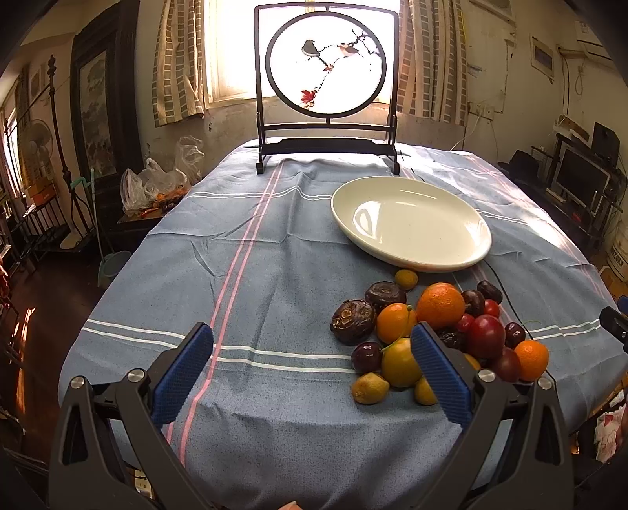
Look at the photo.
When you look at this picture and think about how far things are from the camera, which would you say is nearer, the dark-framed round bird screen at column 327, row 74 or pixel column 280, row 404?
It looks like pixel column 280, row 404 is nearer.
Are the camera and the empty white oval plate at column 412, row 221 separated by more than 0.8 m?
No.
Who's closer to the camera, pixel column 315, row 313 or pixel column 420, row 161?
Pixel column 315, row 313, by the look of it.
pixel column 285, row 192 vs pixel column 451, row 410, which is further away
Pixel column 285, row 192 is further.
